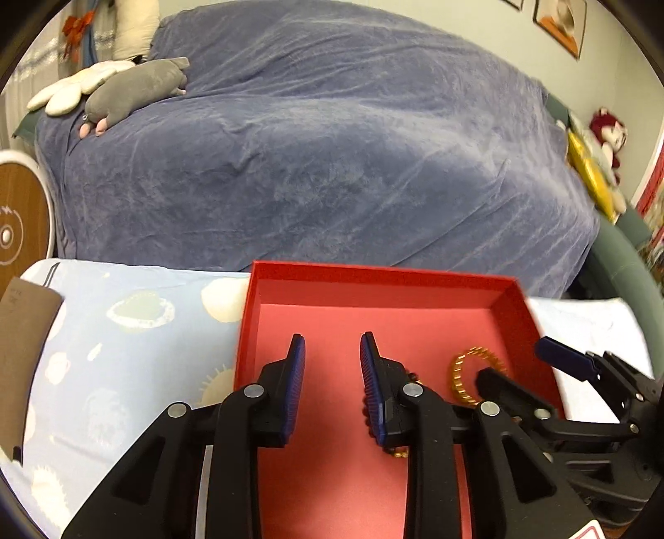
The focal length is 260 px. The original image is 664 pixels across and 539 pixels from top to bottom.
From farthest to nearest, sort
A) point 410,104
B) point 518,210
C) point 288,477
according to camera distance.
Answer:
point 410,104
point 518,210
point 288,477

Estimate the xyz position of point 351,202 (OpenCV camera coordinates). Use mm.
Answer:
(42, -183, 595)

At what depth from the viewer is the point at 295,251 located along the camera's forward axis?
26.17 inches

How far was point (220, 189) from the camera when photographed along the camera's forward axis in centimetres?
56.0

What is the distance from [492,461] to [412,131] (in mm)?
714

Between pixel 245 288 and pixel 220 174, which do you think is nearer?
pixel 245 288

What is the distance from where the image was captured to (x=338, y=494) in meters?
0.121

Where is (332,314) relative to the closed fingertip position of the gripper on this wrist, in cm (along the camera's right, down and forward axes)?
(-0.1, -0.5, 7.8)

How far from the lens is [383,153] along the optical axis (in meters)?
0.540

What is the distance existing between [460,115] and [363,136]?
0.556 metres

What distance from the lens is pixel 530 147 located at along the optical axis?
750mm

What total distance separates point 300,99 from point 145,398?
2.719ft

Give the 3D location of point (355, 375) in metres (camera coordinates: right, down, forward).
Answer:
(0.016, 0.071, 0.179)

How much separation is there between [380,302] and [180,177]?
23.15 inches

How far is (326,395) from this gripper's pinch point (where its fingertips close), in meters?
0.059

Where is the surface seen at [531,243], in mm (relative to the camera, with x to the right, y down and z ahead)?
(661, -118, 666)

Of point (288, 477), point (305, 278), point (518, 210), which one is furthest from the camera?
point (518, 210)

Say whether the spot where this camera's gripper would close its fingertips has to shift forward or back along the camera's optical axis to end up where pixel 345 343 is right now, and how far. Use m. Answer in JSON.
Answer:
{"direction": "forward", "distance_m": 0.064}

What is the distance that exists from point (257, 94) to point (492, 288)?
876 millimetres

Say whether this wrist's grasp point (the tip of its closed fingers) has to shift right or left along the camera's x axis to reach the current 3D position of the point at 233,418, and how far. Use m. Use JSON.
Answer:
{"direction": "left", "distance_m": 0.029}

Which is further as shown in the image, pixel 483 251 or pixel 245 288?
pixel 483 251

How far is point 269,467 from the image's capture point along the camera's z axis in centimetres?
12.7

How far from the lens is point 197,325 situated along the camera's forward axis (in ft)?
0.601

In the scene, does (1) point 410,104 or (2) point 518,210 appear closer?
(2) point 518,210

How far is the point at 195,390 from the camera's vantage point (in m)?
0.151

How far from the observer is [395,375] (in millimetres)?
93

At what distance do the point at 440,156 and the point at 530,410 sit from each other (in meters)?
0.624
